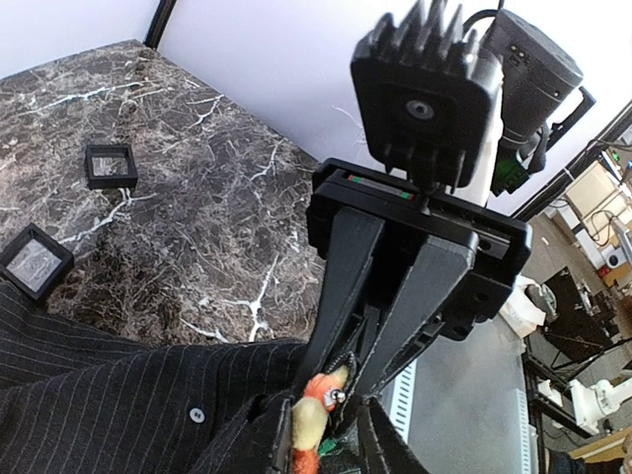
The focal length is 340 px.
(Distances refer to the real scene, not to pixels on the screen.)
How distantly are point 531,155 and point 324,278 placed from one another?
191mm

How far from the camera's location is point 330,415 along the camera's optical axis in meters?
0.098

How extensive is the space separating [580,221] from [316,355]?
794 millimetres

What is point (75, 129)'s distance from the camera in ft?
1.358

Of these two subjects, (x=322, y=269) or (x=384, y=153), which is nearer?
(x=384, y=153)

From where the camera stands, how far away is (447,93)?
68 millimetres

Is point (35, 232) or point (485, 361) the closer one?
point (35, 232)

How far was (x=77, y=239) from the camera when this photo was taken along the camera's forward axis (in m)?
0.330

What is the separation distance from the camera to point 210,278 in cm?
40.7

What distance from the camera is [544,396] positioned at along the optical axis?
61.9 cm

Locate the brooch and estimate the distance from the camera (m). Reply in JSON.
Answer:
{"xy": [308, 424], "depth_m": 0.089}

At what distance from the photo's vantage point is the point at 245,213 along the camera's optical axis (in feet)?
1.679

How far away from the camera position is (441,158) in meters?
0.091

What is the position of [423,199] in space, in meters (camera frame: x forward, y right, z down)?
(0.132, 0.045, -0.014)

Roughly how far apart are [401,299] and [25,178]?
461mm

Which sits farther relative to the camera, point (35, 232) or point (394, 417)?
point (394, 417)

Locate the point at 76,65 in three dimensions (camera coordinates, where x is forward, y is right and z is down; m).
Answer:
(0.493, -0.461, -0.329)

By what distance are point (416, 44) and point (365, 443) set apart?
0.300 ft
